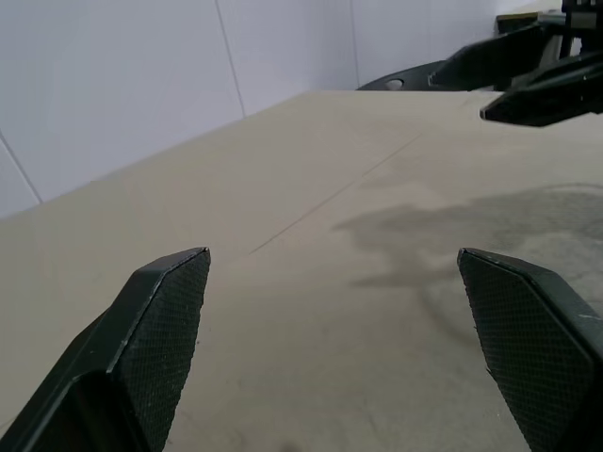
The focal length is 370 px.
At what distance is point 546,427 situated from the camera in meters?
0.067

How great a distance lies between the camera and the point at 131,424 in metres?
0.062

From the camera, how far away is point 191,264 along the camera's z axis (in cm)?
9.2

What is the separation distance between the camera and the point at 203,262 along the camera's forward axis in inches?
4.00

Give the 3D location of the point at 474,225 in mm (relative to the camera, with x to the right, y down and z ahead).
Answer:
(135, -1, 289)

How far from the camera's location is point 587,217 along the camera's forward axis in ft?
0.888

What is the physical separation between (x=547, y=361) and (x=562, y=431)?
0.012m

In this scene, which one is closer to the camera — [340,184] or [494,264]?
[494,264]

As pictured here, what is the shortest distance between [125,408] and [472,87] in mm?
259

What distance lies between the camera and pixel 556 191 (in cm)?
30.9

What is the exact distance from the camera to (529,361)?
72 mm

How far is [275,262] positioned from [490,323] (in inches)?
8.60

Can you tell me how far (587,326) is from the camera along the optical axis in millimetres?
62

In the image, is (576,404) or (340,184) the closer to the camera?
(576,404)

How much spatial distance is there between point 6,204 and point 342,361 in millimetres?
533

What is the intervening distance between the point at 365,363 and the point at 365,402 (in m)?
0.022

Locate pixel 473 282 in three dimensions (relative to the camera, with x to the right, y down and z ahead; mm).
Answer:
(45, 15, 97)

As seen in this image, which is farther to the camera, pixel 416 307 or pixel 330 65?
pixel 330 65

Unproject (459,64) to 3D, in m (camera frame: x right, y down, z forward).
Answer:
(0.101, -0.105, 0.237)

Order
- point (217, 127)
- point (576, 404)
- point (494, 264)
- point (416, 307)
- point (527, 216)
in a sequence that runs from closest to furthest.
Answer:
point (576, 404), point (494, 264), point (416, 307), point (527, 216), point (217, 127)

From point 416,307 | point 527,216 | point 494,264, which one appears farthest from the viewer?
point 527,216

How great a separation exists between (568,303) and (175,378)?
0.079 meters

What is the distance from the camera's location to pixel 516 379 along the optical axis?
7.7 centimetres
